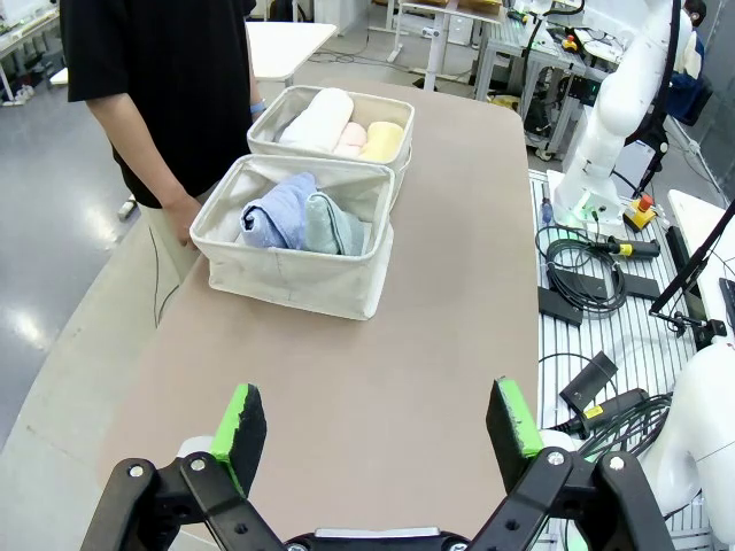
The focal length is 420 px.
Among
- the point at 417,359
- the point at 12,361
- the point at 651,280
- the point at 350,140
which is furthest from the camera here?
the point at 12,361

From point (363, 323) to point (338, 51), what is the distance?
3676mm

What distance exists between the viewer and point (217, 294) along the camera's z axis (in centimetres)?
65.0

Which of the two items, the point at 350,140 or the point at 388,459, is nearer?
the point at 388,459

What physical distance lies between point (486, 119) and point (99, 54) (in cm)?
93.7

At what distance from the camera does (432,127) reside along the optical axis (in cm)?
99.5

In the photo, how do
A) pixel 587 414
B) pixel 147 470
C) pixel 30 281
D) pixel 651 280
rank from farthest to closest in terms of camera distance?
pixel 30 281 → pixel 651 280 → pixel 587 414 → pixel 147 470

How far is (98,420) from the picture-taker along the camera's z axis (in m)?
1.303

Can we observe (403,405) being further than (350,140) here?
No

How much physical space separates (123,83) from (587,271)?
41.58 inches

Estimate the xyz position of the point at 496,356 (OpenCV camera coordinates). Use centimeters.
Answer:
(20.1, 11.9, 61.0)

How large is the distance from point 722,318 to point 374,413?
920 millimetres

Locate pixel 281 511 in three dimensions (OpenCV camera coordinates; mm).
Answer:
(-105, 290, 456)

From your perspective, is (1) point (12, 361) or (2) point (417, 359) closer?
(2) point (417, 359)

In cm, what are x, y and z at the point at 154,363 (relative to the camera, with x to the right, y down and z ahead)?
(-32.0, 12.8, 56.6)

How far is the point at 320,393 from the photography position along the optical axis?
561 mm

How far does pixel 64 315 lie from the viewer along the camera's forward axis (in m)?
1.587

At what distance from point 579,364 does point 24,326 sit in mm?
2237

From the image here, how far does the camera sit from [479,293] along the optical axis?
0.682 m

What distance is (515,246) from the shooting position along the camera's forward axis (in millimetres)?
756

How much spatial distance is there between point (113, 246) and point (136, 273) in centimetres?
27.7

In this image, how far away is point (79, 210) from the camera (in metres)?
2.011

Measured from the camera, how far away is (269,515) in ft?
1.479
